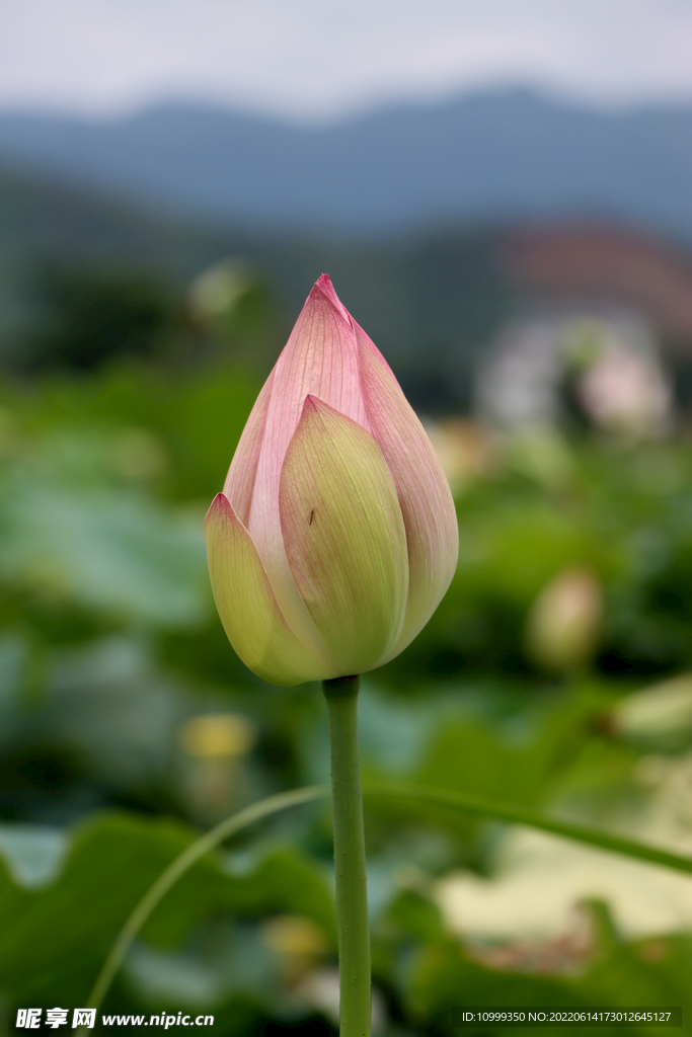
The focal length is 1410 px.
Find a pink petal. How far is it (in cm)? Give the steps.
Location: (292, 384)
Opposite edges: (298, 636), (326, 277)
Size in pixels = √((326 − 298)² + (636 − 277)²) = 360 px
Actual size ≈ 9.4 cm
Depth = focal length × actual size ÷ size in pixels = 1410 × 9.4 ÷ 360 = 36.8 cm
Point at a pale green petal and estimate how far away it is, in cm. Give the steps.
Location: (343, 537)
Opposite edges: (320, 400), (366, 667)
Size in pixels = √((366 − 320)² + (667 − 400)²) = 271 px
Actual size ≈ 6.9 cm
Depth = focal length × actual size ÷ size in pixels = 1410 × 6.9 ÷ 271 = 35.9 cm
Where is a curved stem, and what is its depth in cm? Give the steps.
Location: (181, 868)
Opposite edges: (86, 1003), (325, 785)
Size in pixels = √((325 − 86)² + (1003 − 785)²) = 323 px
Actual size ≈ 10.2 cm
Depth = focal length × actual size ÷ size in pixels = 1410 × 10.2 ÷ 323 = 44.5 cm
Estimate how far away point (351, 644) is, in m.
0.359
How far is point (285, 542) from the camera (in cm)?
36.3
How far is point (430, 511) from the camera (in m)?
0.368
